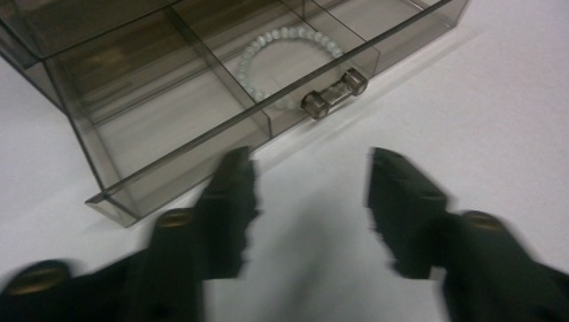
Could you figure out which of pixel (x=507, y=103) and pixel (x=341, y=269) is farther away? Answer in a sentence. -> Comparing how far pixel (x=507, y=103) and pixel (x=341, y=269) are from the camera, the farther is pixel (x=507, y=103).
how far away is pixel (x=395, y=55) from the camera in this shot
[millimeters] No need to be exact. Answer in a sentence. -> The camera's distance to pixel (x=395, y=55) comes out to 166 millimeters.
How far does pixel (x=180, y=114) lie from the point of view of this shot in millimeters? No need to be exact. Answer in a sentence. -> Pixel (x=180, y=114) sits 162 millimeters from the camera.
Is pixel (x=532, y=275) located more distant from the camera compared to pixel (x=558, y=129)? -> no
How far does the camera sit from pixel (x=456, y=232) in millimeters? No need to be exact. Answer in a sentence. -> The camera sees pixel (x=456, y=232) at a depth of 64 millimeters.
